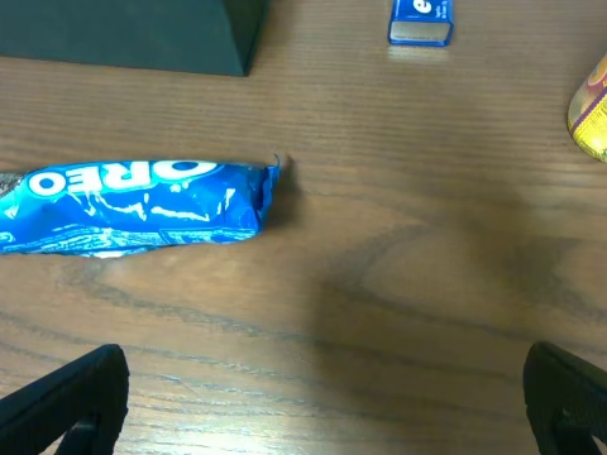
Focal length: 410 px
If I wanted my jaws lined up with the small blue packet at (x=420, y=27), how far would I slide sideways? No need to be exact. 0.06 m to the right
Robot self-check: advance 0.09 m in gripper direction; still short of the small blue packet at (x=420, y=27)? yes
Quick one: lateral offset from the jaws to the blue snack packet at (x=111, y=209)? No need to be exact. 0.09 m to the left
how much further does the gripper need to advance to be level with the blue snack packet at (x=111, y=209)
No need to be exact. 0.10 m
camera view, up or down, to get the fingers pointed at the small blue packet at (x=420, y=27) up
